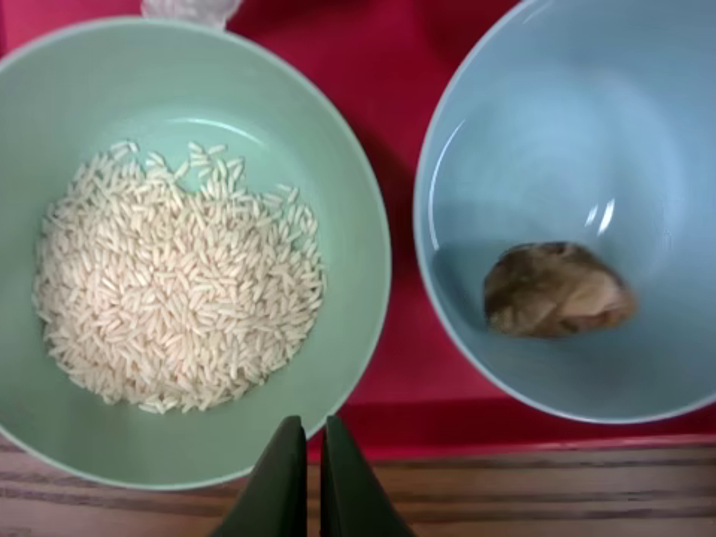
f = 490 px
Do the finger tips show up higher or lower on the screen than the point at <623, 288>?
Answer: The finger tips are lower in the picture.
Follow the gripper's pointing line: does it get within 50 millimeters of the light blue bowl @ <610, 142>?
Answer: No
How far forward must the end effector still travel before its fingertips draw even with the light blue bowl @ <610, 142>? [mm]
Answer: I'd say 99 millimeters.
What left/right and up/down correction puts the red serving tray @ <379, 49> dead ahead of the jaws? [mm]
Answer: Shift it 21 millimeters right and 67 millimeters up.
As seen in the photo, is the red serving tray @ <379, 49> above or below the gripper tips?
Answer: The red serving tray @ <379, 49> appears above the gripper tips in the photo.
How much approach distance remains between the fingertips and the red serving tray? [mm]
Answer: 106 millimeters in the pointing direction.
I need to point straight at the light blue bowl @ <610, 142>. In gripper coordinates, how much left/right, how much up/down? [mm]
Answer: Move the gripper 102 millimeters right and 39 millimeters up.
